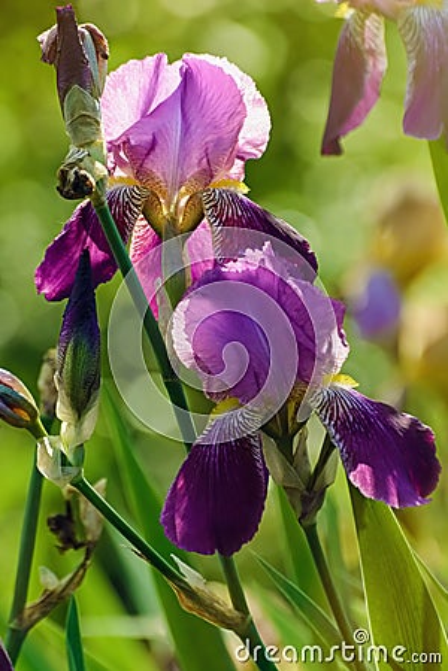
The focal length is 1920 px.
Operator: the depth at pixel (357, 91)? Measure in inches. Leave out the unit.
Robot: 35.7
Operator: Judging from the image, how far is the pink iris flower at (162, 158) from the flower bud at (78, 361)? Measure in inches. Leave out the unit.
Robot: 4.9
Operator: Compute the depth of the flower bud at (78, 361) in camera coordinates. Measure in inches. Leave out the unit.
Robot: 27.1
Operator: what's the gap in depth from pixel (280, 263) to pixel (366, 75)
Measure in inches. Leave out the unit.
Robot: 7.8
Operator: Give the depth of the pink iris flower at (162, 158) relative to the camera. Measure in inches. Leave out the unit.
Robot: 30.7
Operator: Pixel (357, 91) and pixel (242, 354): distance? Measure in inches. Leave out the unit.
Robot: 8.7
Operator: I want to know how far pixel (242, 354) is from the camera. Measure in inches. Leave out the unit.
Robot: 28.8
